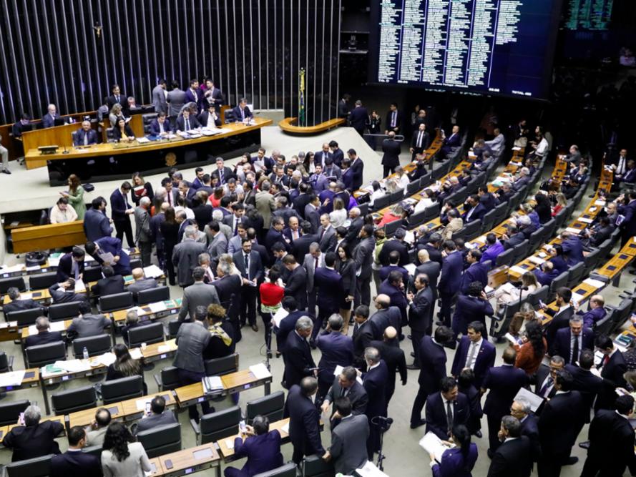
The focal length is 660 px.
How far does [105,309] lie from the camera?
9.13 m

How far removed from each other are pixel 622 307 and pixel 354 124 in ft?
35.5

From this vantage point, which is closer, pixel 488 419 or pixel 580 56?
pixel 488 419

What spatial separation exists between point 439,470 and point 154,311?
15.5 feet

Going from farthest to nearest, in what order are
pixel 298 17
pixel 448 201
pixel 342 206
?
pixel 298 17 > pixel 448 201 > pixel 342 206

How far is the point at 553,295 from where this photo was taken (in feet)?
32.6

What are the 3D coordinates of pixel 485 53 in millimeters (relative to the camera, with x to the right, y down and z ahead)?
(4151, -4597, 16510)

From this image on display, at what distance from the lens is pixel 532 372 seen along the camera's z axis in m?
7.59

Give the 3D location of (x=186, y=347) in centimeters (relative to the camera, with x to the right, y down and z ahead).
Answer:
(-147, 122, 736)

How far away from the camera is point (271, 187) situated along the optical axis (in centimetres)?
1155

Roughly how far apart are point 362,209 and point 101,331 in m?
5.86

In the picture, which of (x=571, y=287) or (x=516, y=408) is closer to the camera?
(x=516, y=408)

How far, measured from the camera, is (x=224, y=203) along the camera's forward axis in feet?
35.2

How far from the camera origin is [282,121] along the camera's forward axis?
18860 mm

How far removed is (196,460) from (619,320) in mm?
6477

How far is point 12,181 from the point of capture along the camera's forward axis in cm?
1420

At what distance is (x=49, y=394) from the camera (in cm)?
861

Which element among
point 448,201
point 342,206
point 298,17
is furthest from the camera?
point 298,17

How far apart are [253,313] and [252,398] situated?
1699 mm

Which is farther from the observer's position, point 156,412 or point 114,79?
point 114,79

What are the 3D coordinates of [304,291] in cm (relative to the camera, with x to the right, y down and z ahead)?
(-18, 71, 892)

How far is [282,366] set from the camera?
9.02 meters

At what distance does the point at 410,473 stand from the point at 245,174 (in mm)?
7066
